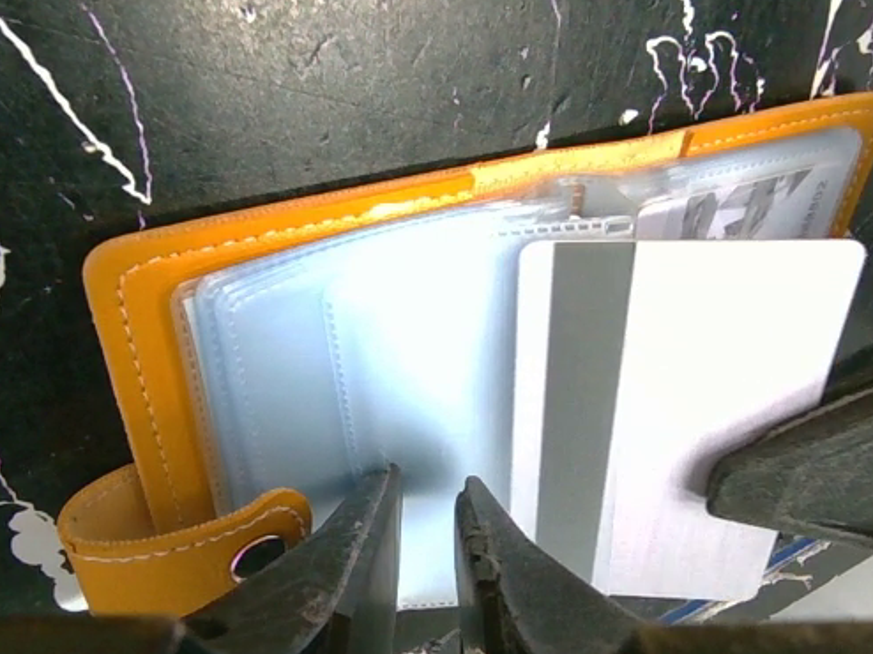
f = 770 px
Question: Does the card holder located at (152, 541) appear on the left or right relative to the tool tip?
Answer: left

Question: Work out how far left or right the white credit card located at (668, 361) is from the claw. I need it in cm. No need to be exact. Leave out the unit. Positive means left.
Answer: -4

